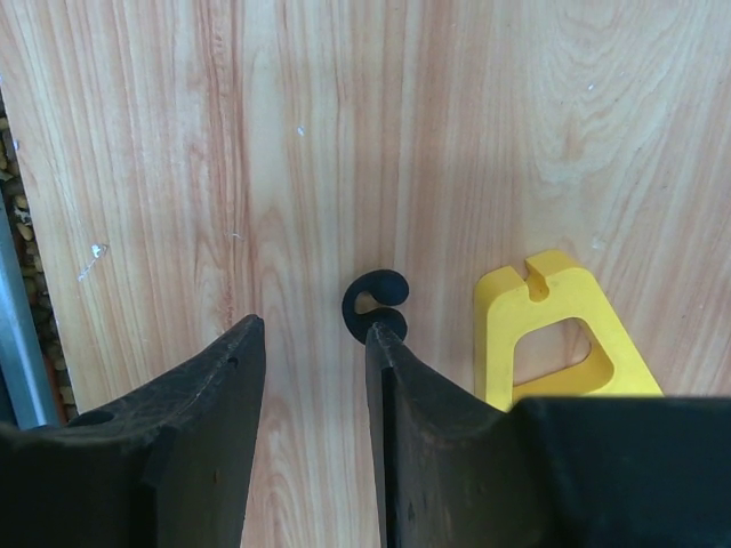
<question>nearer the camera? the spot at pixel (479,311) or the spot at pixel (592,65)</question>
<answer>Pretty sure it's the spot at pixel (592,65).</answer>
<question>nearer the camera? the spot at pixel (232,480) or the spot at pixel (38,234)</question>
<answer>Pretty sure it's the spot at pixel (232,480).</answer>
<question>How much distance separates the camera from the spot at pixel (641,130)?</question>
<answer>Somewhere near 15.9 cm.</answer>
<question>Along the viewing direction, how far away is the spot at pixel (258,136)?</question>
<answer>Around 14.6 cm.</answer>
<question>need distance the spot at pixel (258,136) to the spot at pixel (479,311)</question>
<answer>That's roughly 9.4 cm.</answer>
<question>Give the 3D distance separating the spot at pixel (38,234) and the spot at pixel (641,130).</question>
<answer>Estimated: 19.5 cm.</answer>
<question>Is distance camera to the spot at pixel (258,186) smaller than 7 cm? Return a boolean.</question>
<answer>false</answer>
